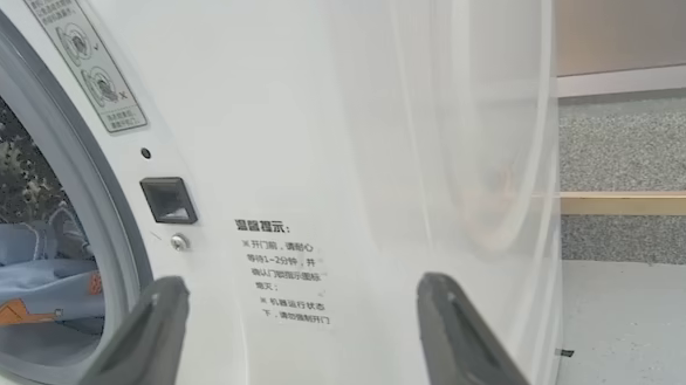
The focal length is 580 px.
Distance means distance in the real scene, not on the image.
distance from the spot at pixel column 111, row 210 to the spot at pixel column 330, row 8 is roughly 16 cm
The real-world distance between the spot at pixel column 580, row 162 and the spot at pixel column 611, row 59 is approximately 27 cm.
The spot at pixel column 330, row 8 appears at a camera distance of 17 cm.
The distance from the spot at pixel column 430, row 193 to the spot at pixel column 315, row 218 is 7 cm.
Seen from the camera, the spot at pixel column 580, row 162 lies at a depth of 90 cm.
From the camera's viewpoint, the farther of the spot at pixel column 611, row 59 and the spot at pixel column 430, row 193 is the spot at pixel column 611, row 59.
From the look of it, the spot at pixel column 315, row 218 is 20 cm from the camera.
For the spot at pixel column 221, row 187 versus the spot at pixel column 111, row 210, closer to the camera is the spot at pixel column 221, row 187.
